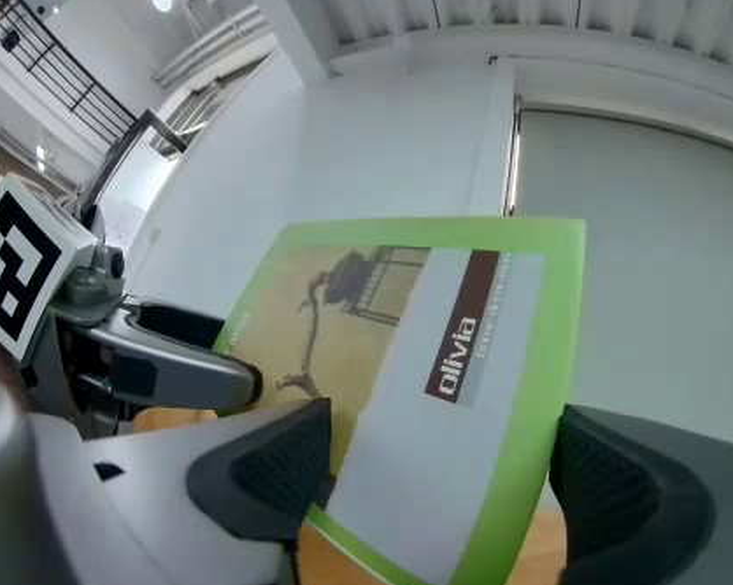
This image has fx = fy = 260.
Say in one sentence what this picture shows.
Gripper fingers are around a flat, green-bordered item with the word "Olivia" on it, in a white-walled room.
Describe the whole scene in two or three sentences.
A flat item with a green border, a brownish picture and a pale panel is in the middle, with dark gripper fingertips at the bottom and another grey and black gripper at the left. Behind it are a white wall and a large pale grey panel, under a white ribbed ceiling. Black railings can be seen at the upper left.
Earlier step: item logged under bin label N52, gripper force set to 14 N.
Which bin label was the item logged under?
Bin label N52
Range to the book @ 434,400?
Roughly 3.3 inches.
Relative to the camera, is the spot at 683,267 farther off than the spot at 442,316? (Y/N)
Y.
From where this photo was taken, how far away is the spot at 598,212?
Roughly 25.7 inches.
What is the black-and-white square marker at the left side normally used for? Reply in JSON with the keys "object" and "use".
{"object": "black-and-white square marker", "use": "letting a camera identify it and track its position and orientation"}
